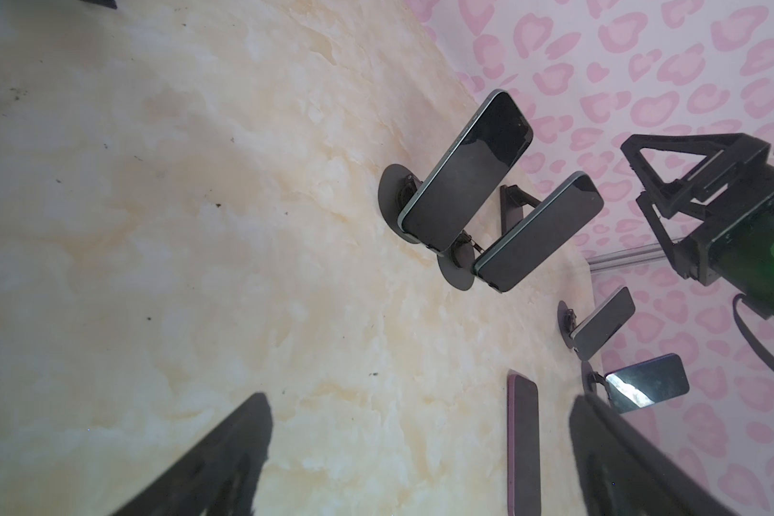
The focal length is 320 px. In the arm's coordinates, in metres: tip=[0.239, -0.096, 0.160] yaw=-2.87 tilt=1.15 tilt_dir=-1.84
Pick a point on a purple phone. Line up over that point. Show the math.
Purple phone: pixel (523, 485)
Going straight down, the gripper lands at: (213, 405)
Error right in the image: about 0.352 m
Error up in the image: about -0.090 m
Image right, in the arm's axes = (cos(yaw), sin(yaw)) = (cos(-2.87), sin(-2.87)) = (-0.963, -0.268)
Image up, in the arm's axes = (-sin(yaw), cos(yaw)) = (0.268, -0.963)
Move = error right * image right + error up * image up = 0.352 * (-0.963, -0.268) + (-0.090) * (0.268, -0.963) = (-0.363, -0.008) m
New position = tip + move = (0.239, -0.096) + (-0.363, -0.008) = (-0.124, -0.104) m
Distance to move = sqrt((-0.363)^2 + (-0.008)^2) = 0.363 m
Lined up to begin with (within 0.02 m)? 0.363 >= 0.02, so no
